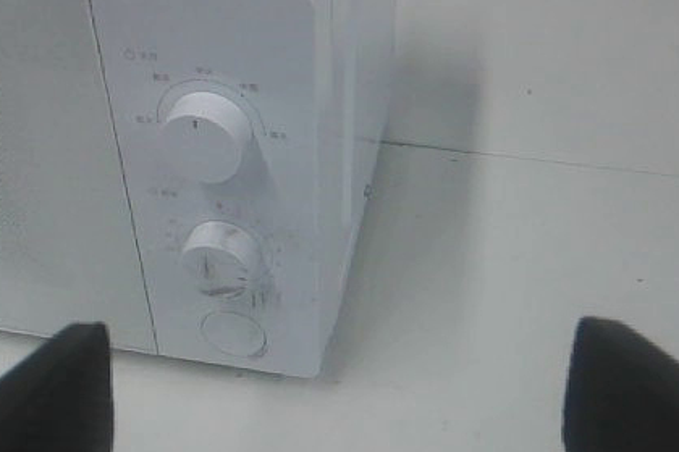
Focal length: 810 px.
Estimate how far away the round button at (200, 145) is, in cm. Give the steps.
Physical span ≈ 3.9 cm
Edge pixels: (185, 176), (225, 97)
Span in pixels = √((225 - 185)² + (176 - 97)²) = 89 px
Distance = focal length × physical span / span in pixels = 810 × 3.9 / 89 = 35.5 cm
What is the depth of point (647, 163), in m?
0.627
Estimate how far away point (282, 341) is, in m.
0.429
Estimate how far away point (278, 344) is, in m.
0.432
